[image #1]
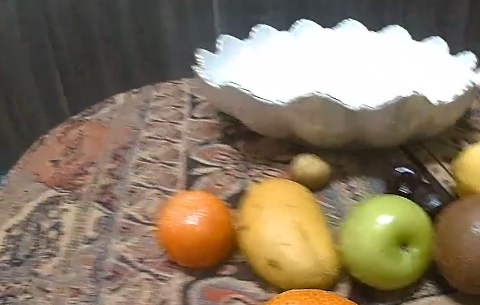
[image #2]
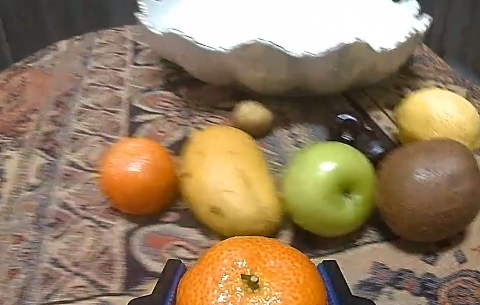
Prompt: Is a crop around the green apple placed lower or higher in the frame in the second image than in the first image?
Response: higher

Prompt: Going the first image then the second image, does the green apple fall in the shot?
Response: no

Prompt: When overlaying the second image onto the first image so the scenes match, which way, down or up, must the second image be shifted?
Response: down

